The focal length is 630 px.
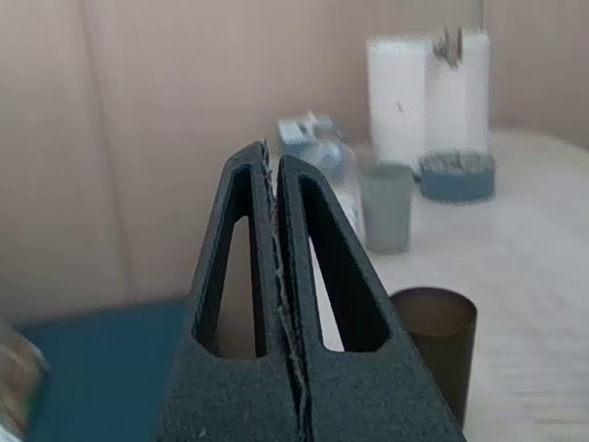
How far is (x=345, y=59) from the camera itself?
1396 millimetres

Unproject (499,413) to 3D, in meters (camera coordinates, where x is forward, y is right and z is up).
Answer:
(0.599, 0.179, -0.171)

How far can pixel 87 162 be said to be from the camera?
1.33 meters

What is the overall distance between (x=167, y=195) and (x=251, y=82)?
0.32 m

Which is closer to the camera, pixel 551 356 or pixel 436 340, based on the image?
pixel 436 340

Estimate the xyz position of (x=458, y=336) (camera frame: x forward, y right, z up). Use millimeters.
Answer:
(522, 126, -90)

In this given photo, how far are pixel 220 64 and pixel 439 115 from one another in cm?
47.7

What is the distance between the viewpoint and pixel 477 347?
27.40 inches

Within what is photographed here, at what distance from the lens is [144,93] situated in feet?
4.30

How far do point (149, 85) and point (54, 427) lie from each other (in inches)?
27.60

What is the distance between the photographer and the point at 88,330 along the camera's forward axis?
4.304 feet

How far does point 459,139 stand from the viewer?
113.3cm

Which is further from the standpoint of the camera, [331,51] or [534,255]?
[331,51]

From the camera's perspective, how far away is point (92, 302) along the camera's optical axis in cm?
146.1

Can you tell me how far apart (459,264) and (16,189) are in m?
0.94

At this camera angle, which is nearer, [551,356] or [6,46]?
[551,356]

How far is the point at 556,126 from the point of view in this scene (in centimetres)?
153.5
